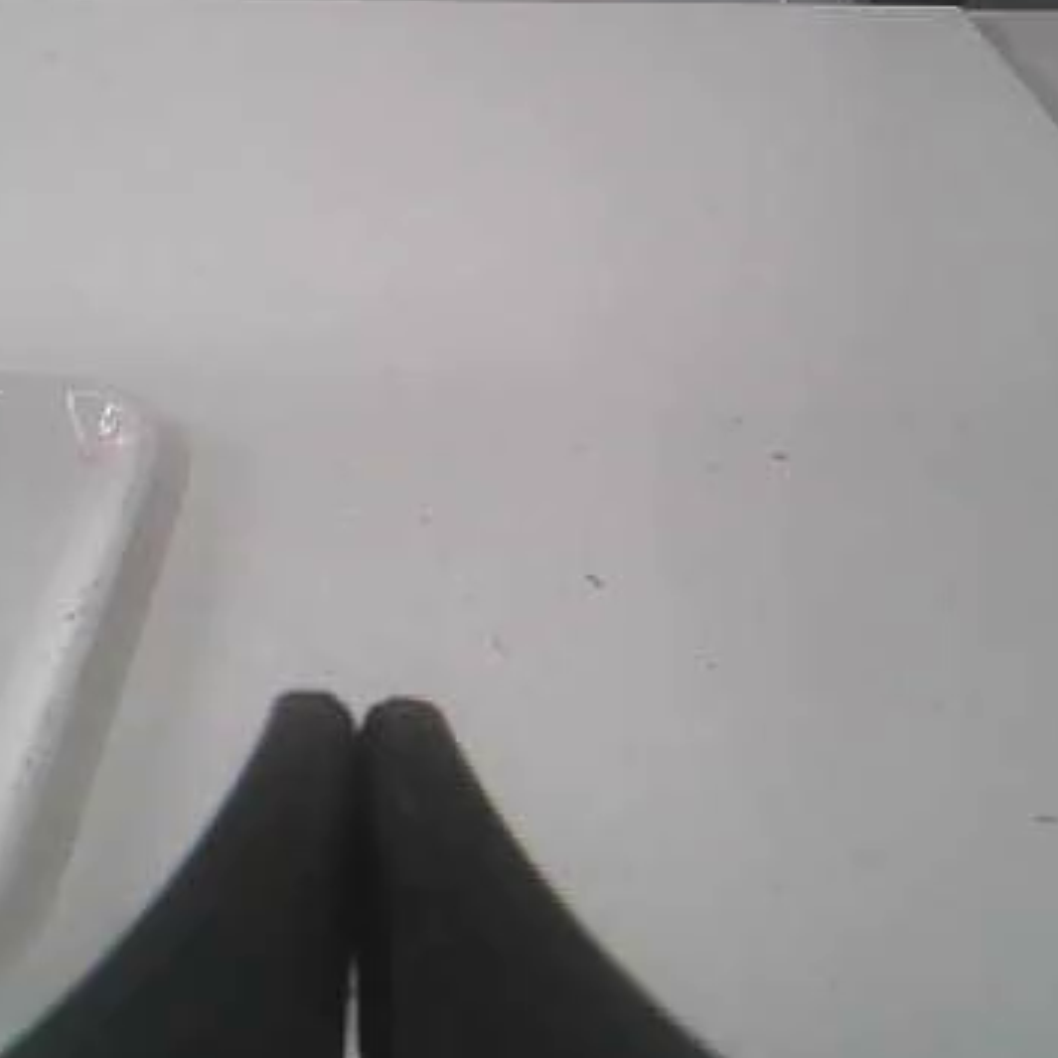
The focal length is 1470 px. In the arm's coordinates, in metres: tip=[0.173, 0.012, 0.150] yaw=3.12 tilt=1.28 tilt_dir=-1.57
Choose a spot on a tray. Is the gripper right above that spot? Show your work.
Tray: at (49, 660)
Spot straight below the gripper: below the picture
Gap right in the picture: about -0.078 m
Gap up in the picture: about 0.166 m
Picture right, in the arm's axes = (cos(yaw), sin(yaw)) = (cos(3.12), sin(3.12)) = (-1.000, 0.022)
Picture up, in the arm's axes = (-sin(yaw), cos(yaw)) = (-0.022, -1.000)
Move = gap right * picture right + gap up * picture up = -0.078 * (-1.000, 0.022) + 0.166 * (-0.022, -1.000) = (0.074, -0.168) m
Goal = tip + move = (0.173, 0.012) + (0.074, -0.168) = (0.247, -0.156) m
Length of the move = sqrt(0.074^2 + (-0.168)^2) = 0.184 m
Lined up (within 0.02 m)? 0.184 >= 0.02, so no
